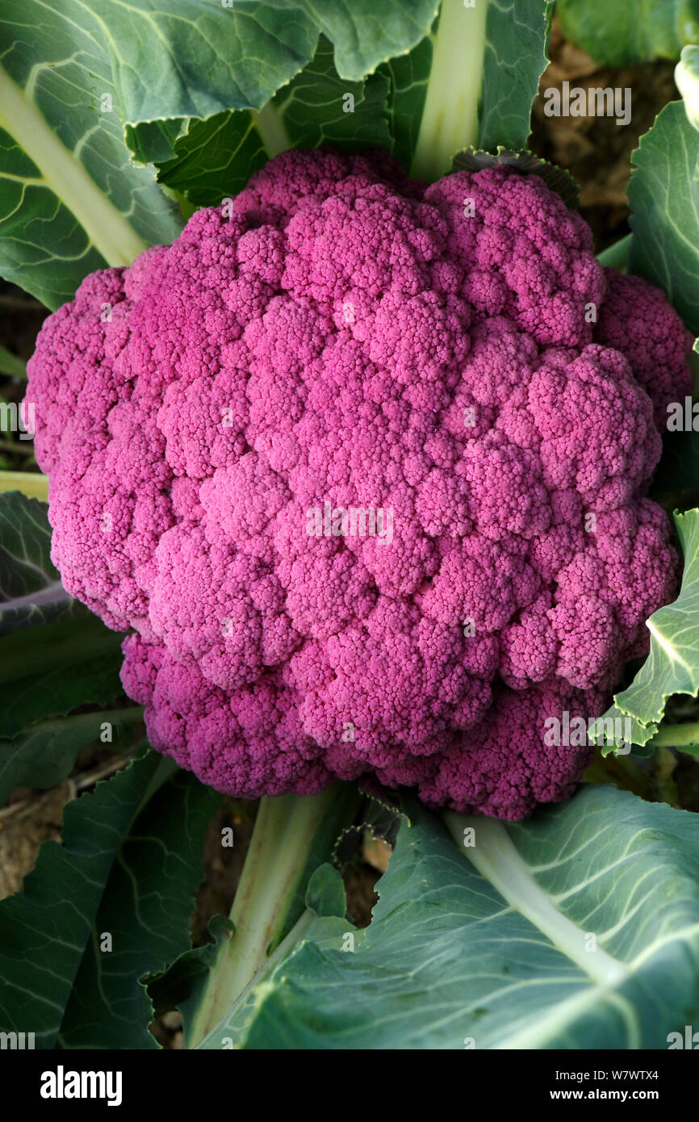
As far as I can tell, the cauliflower floret is 35.8 centimeters from the camera.
To grasp the thick green stem at x=270, y=891, the gripper must open about 2.1 centimeters.
For the cauliflower floret, the width is 18.3 centimeters.
Measured from the camera, the thick green stem at x=270, y=891 is 42.2 centimeters away.
